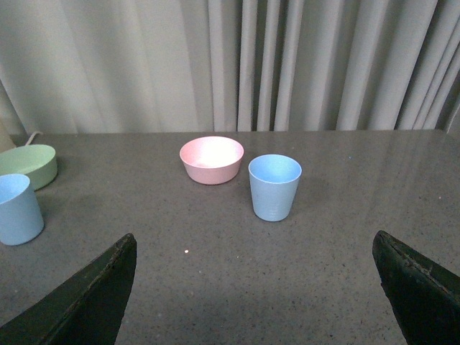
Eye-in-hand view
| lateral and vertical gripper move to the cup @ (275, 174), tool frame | 6.3 centimetres right; 15.7 centimetres down |
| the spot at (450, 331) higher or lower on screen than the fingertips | lower |
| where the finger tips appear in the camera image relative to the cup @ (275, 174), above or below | below |
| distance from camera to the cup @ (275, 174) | 45.6 centimetres |
